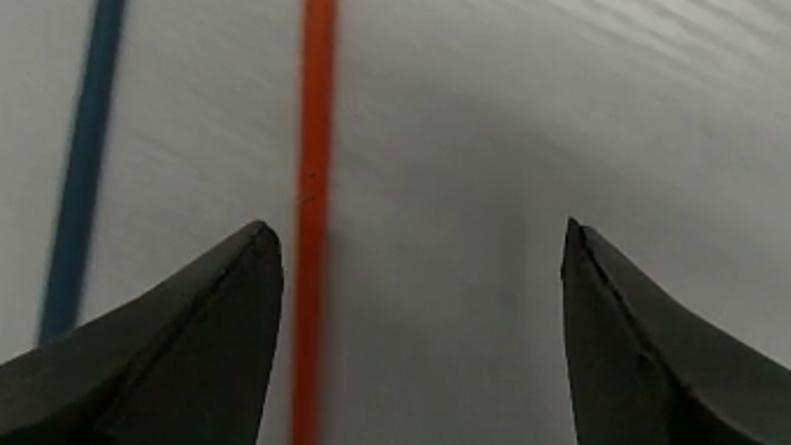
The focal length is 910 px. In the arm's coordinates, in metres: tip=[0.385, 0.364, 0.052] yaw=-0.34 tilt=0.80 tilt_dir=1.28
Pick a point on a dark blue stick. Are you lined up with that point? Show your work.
Dark blue stick: at (94, 103)
Spot straight below the gripper: (435, 213)
Gap right in the image ≈ -0.068 m
Gap up in the image ≈ 0.022 m
Image right, in the arm's axes = (cos(yaw), sin(yaw)) = (cos(-0.34), sin(-0.34)) = (0.943, -0.333)
Image up, in the arm's axes = (-sin(yaw), cos(yaw)) = (0.333, 0.943)
Move = gap right * image right + gap up * image up = -0.068 * (0.943, -0.333) + 0.022 * (0.333, 0.943) = (-0.057, 0.043) m
Target = tip + move = (0.385, 0.364) + (-0.057, 0.043) = (0.328, 0.407) m
Length of the move = sqrt((-0.057)^2 + 0.043^2) = 0.071 m
Lined up (within 0.02 m)? 0.071 >= 0.02, so no
